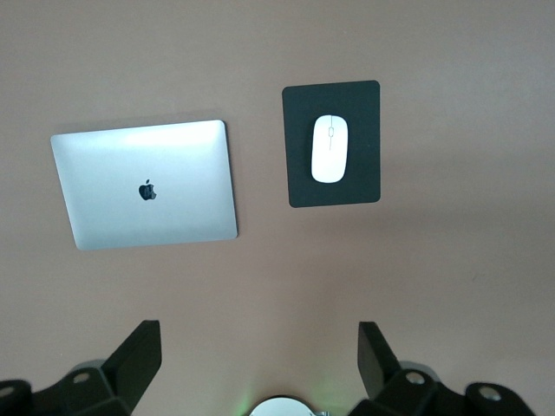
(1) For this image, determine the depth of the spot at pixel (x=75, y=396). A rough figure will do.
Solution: About 4 in
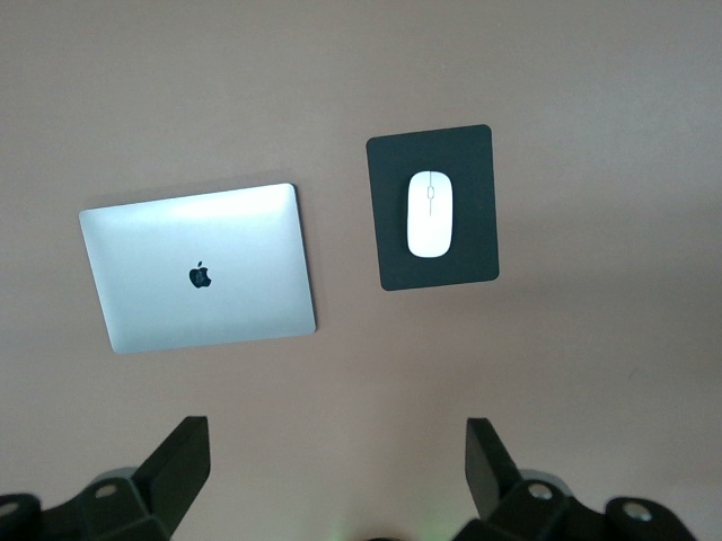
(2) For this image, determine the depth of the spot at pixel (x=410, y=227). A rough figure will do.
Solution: About 23 in
